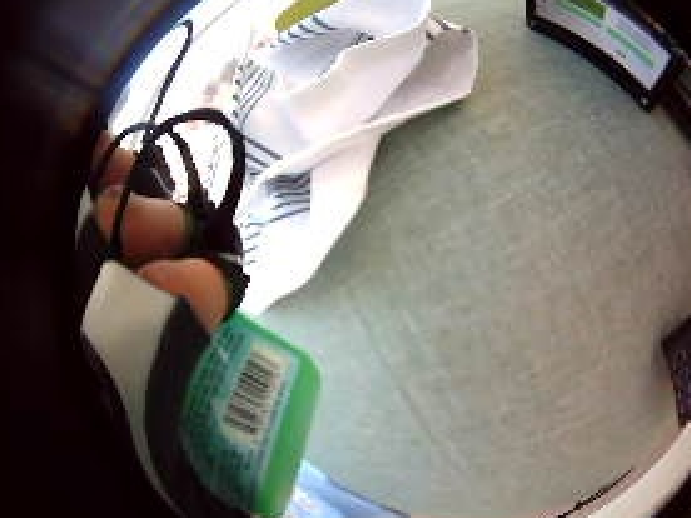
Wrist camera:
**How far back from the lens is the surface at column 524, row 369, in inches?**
2.9 inches.

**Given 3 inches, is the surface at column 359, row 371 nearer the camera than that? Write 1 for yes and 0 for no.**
0

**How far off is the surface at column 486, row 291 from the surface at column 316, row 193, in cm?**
11.4 centimeters.

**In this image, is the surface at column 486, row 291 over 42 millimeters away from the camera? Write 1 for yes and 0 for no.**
1

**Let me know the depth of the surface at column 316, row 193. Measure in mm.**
124 millimeters.

